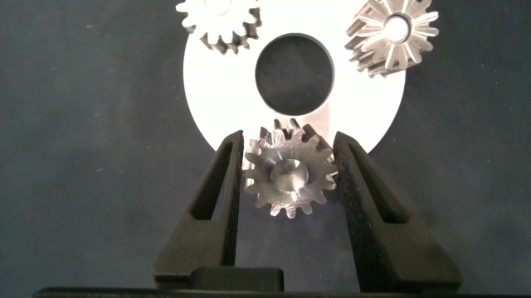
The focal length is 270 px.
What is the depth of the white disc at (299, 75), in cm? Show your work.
Physical size ≈ 13.7 cm
Opposite edges: (183, 75), (405, 75)
Size in the image = 405 - 183 = 222 px
Distance = focal length × physical size / size in the image = 270 × 13.7 / 222 = 16.7 cm
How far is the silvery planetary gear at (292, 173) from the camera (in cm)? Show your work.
Physical size ≈ 3.8 cm
Opposite edges: (250, 146), (323, 194)
Size in the image = √((323 - 250)² + (194 - 146)²) = 87 px
Distance = focal length × physical size / size in the image = 270 × 3.8 / 87 = 11.8 cm
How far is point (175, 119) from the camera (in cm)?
17.8
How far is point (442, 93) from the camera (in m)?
0.17
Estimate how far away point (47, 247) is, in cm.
19.2
